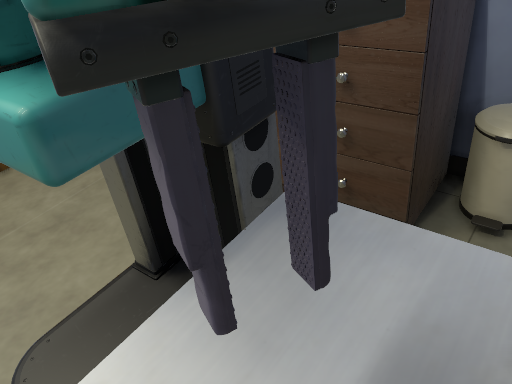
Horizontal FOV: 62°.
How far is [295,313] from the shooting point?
389 millimetres

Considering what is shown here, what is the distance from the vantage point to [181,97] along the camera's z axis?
14.6 cm

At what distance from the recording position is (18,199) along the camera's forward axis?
2027 millimetres

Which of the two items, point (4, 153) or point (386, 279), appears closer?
point (386, 279)

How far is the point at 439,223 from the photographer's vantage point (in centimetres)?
155.5

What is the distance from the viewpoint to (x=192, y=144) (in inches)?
6.15

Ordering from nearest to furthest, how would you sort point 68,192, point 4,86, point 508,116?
point 4,86 < point 508,116 < point 68,192

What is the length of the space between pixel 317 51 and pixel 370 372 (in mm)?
269

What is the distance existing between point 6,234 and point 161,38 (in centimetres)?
198.4

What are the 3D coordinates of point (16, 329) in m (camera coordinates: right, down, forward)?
(-0.773, 0.444, 1.374)

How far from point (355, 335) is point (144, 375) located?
181 millimetres

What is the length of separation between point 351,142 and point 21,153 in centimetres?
116.0

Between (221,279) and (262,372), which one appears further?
(262,372)

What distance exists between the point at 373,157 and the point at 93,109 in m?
1.122

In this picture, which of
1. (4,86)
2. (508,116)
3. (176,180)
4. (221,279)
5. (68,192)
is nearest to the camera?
(176,180)

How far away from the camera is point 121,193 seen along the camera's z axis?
0.978m

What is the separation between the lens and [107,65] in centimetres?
12.2

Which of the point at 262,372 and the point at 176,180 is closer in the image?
the point at 176,180

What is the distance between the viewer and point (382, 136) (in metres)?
1.351

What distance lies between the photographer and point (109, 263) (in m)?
1.582

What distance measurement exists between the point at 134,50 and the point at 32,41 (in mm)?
480

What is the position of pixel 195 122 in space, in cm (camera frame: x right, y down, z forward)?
(-2.2, -2.5, 15.4)

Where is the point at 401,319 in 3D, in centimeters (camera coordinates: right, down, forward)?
(12.7, 11.1, 37.1)
